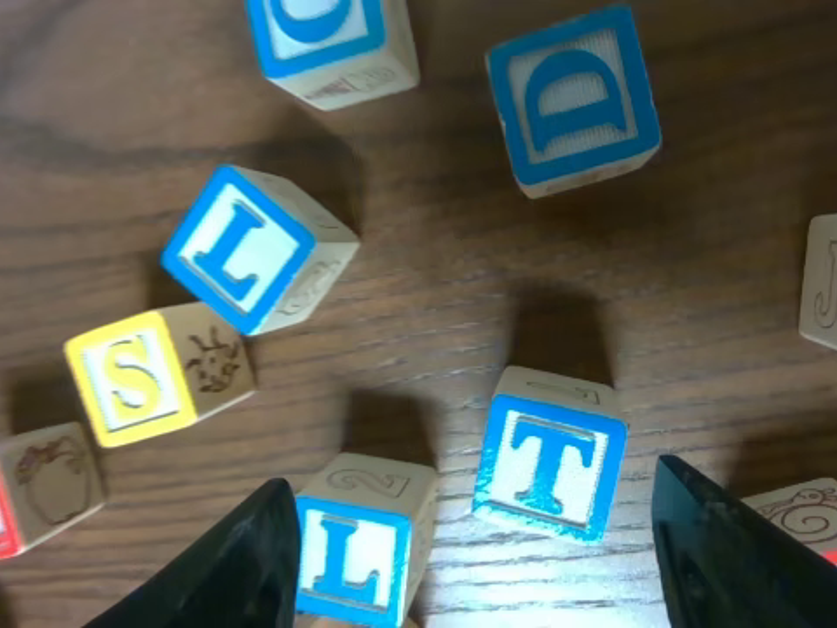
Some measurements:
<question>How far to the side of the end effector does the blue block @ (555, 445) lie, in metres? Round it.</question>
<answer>right 0.02 metres</answer>
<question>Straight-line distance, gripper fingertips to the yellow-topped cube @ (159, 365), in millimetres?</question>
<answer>88 millimetres</answer>
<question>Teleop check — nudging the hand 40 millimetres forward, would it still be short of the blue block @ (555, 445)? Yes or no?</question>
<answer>no</answer>
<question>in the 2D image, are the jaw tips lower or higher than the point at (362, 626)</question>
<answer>higher</answer>
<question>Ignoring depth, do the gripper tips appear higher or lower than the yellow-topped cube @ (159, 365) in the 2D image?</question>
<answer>lower</answer>
